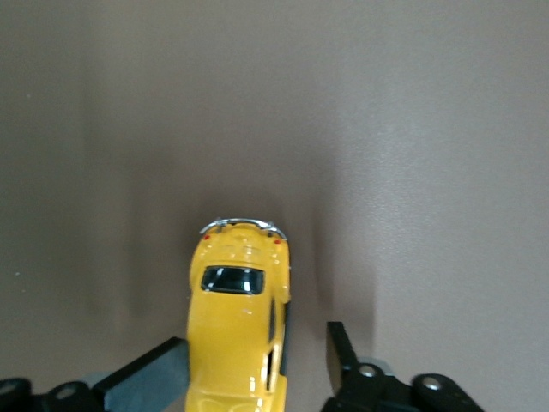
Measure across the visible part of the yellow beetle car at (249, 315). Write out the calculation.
Real size: about 4.0 cm
Opposite edges: (189, 314), (286, 317)
Size in the image = sqrt((286 - 189)^2 + (317 - 314)^2) = 97 px
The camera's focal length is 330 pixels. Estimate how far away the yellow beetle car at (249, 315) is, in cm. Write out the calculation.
Depth = focal length * real size / size in the image = 330 * 4.0 / 97 = 13.6 cm
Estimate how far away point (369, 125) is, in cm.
15.4
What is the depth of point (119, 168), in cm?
16.8
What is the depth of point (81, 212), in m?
0.171
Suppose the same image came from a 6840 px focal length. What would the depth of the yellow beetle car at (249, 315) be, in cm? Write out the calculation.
Depth = focal length * real size / size in the image = 6840 * 4.0 / 97 = 282.1 cm
